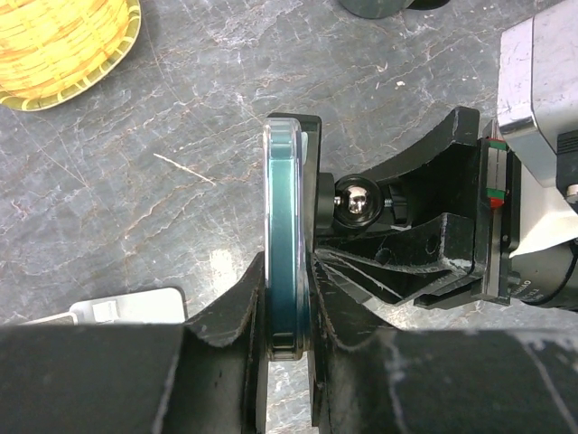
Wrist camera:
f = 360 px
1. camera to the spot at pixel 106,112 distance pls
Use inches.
Roughly 13.9 inches.
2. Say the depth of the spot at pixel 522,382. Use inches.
Roughly 1.2 inches.
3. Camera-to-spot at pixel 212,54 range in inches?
Roughly 14.0 inches.
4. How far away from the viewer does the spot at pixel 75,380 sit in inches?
Roughly 1.2 inches.
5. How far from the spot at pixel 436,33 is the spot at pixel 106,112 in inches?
Roughly 13.5 inches.
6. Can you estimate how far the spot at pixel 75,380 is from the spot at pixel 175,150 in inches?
Roughly 13.6 inches.
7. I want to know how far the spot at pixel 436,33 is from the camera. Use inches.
Roughly 14.0 inches.
